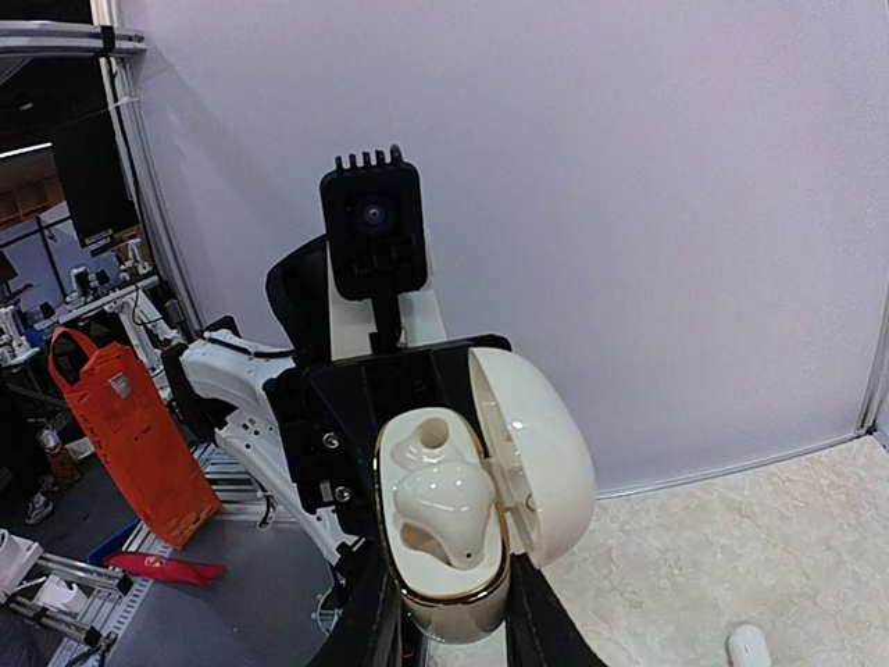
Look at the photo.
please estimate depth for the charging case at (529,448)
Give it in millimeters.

79 millimeters

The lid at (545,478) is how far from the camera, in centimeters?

7.6 centimeters

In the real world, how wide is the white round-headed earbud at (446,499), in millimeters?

16 millimeters

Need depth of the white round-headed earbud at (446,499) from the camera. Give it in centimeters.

7.7 centimeters

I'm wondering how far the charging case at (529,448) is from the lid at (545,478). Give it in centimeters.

0.6 centimeters

